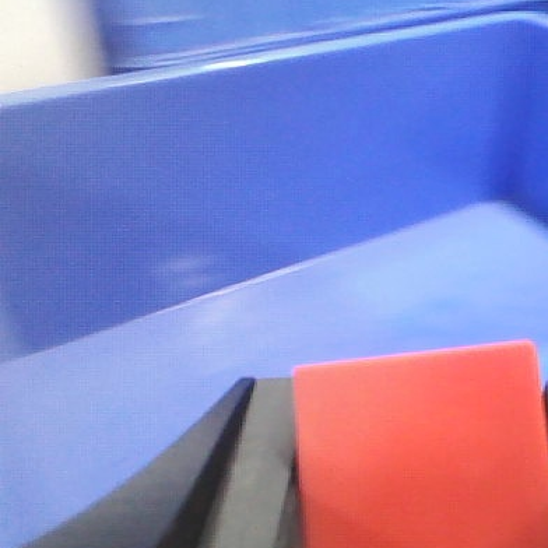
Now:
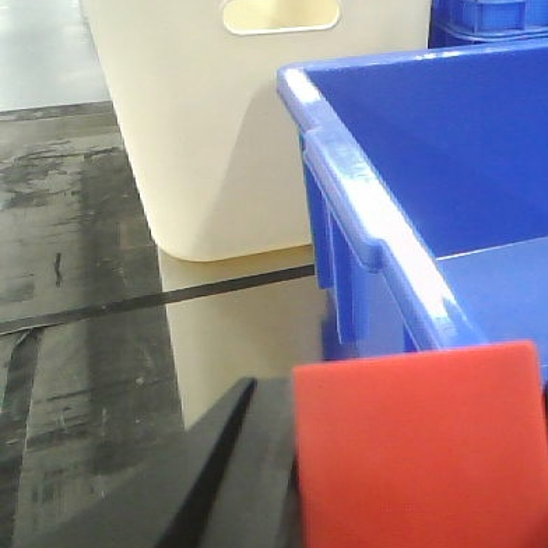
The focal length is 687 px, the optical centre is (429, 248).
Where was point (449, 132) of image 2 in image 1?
[112, 174]
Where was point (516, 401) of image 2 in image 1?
moved
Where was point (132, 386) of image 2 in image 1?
out of view
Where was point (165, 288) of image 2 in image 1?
out of view
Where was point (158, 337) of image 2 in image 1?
out of view
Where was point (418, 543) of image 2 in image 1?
moved
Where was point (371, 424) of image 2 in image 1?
moved
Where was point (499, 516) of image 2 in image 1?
moved
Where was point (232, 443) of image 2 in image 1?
on the gripper
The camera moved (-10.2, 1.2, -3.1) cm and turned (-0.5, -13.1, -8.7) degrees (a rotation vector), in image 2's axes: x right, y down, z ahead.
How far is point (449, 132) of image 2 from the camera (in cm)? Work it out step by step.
Same point in image 1: (112, 174)
Lens distortion: small
Corrected for the turn = (112, 174) rotated by (0.5, 13.1, 8.7) degrees = (300, 141)
Parallax in x = 300 - 449 = -149 px
Pixels from centre = 300 - 429 = -129 px
Depth = (focal length · move right - pixels from centre · move ahead) / parallax = (687 · (-10.2) - (-129) · (-3.1)) / (-149) = (-7007.4 - 399.9) / (-149) = -7407.3 / (-149) = 49.7 cm
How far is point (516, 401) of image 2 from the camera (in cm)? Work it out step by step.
Same point in image 1: it moved, so can't triangulate
Depth ≈ 9.1 cm
